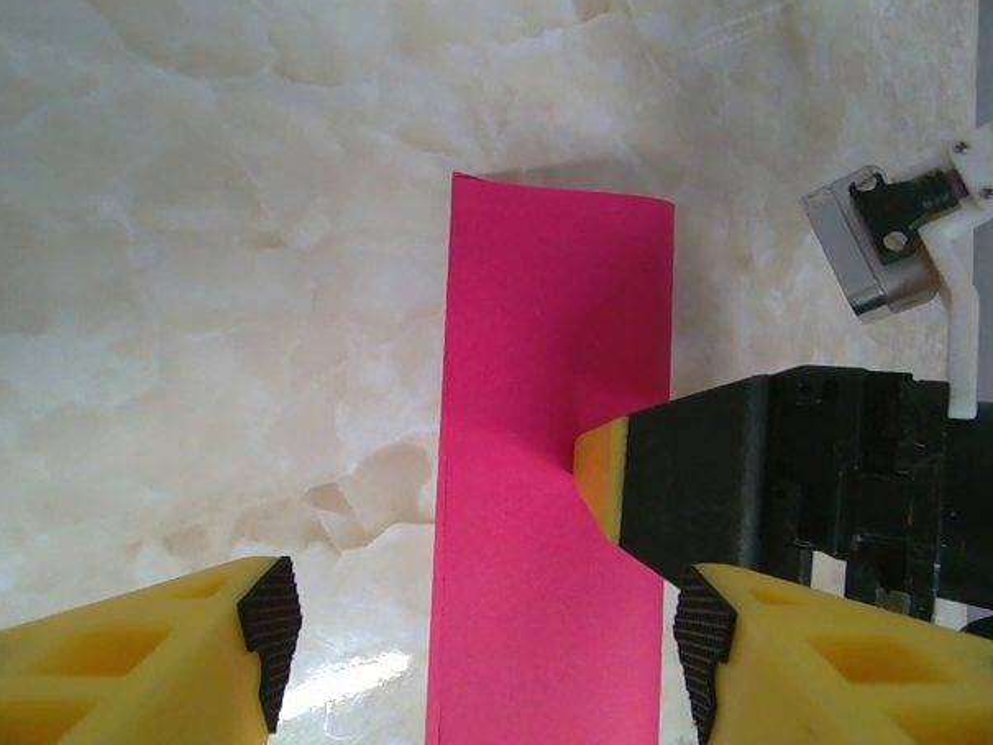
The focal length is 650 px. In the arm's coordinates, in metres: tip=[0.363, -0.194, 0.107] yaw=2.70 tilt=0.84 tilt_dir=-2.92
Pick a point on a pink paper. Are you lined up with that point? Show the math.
Pink paper: at (547, 617)
Where the gripper would land if it went straight down: (249, 496)
Error right in the picture ≈ 0.107 m
Error up in the picture ≈ -0.056 m
Picture right, in the arm's axes = (cos(yaw), sin(yaw)) = (cos(2.70), sin(2.70)) = (-0.904, 0.427)
Picture up, in the arm's axes = (-sin(yaw), cos(yaw)) = (-0.427, -0.904)
Move = error right * picture right + error up * picture up = 0.107 * (-0.904, 0.427) + (-0.056) * (-0.427, -0.904) = (-0.073, 0.096) m
New position = tip + move = (0.363, -0.194) + (-0.073, 0.096) = (0.290, -0.098) m
Length of the move = sqrt((-0.073)^2 + 0.096^2) = 0.121 m
Lined up (within 0.02 m)? 0.121 >= 0.02, so no
